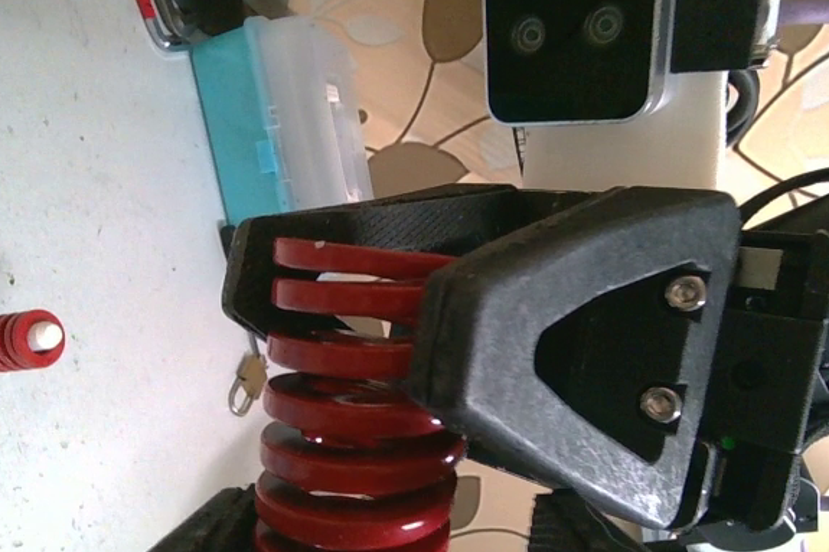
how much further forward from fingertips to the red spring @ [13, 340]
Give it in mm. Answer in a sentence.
The forward distance from the fingertips along the gripper's axis to the red spring @ [13, 340] is 168 mm.
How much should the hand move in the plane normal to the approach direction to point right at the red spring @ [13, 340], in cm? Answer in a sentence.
In the gripper frame, pointing the fingers straight at the red spring @ [13, 340] calls for a shift of 19.3 cm to the left and 5.4 cm down.
